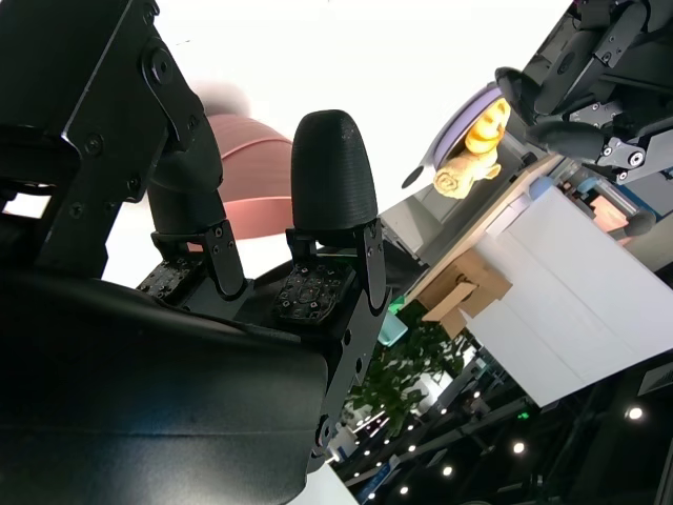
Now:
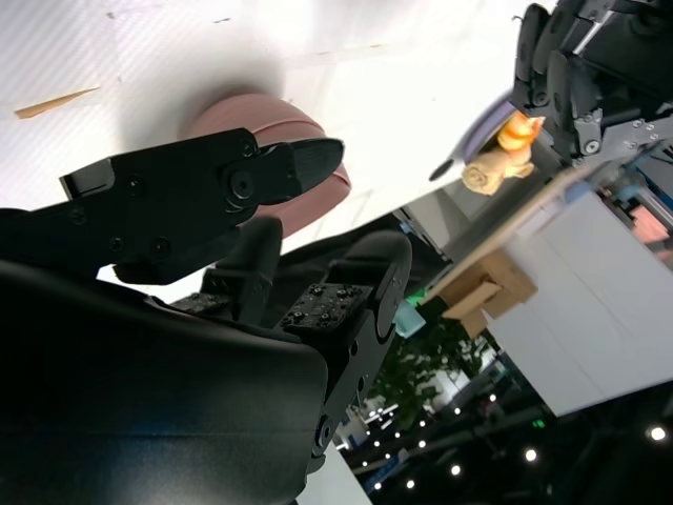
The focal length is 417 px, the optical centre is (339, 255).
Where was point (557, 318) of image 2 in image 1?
[533, 311]
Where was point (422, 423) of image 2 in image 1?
[410, 427]
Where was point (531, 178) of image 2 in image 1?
[498, 178]
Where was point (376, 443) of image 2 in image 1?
[366, 452]
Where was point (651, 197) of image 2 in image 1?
[609, 187]
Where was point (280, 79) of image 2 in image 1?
[246, 100]
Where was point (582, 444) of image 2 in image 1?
[566, 432]
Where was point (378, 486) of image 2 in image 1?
[371, 496]
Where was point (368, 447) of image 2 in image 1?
[358, 457]
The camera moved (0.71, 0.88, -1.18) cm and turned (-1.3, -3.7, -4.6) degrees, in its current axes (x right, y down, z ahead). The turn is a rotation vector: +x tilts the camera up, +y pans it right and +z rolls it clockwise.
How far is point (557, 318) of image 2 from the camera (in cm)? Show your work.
In image 1: (533, 311)
Lens distortion: small
Corrected for the turn = (533, 311) rotated by (1.3, 3.7, 4.6) degrees = (561, 320)
Parallax in x = 561 - 557 = 4 px, too small to triangulate
Depth by eye ≈ 215.3 cm
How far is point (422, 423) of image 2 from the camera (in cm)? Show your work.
In image 1: (410, 427)
Lens distortion: small
Corrected for the turn = (410, 427) rotated by (1.3, 3.7, 4.6) degrees = (423, 424)
Parallax in x = 423 - 422 = 1 px, too small to triangulate
Depth by eye ≈ 412.9 cm
